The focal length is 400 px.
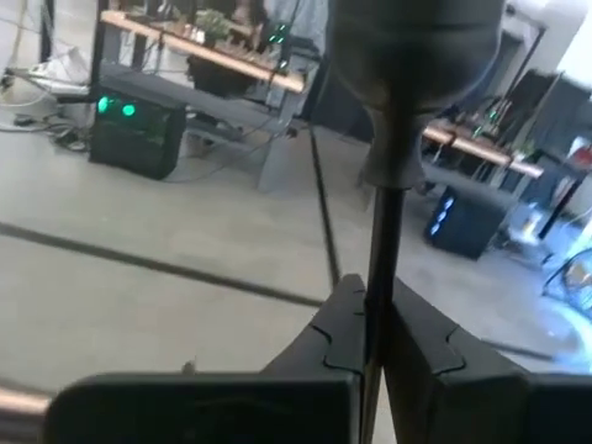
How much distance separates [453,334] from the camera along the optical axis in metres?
0.068

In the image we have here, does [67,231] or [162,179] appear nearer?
[67,231]

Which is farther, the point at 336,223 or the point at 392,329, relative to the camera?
the point at 336,223

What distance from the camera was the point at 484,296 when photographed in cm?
274.4

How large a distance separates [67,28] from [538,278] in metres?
4.569

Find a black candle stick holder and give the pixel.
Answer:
(401, 74)

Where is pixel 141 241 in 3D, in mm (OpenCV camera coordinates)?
(-782, 98, 2138)

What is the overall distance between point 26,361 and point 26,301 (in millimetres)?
296

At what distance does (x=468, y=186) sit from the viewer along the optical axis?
301.0 centimetres

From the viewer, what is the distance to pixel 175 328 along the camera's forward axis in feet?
5.561

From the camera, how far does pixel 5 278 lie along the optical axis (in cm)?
166.0

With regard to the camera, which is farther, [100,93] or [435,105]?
[100,93]

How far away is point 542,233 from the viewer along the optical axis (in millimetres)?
3354

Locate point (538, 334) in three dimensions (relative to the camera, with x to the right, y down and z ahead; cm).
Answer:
(160.2, 74.7, 251.0)

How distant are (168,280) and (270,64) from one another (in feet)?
4.384

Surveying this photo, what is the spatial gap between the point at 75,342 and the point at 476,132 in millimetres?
2847

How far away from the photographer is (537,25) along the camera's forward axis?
10.292 feet

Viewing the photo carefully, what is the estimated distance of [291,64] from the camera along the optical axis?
2.472 m
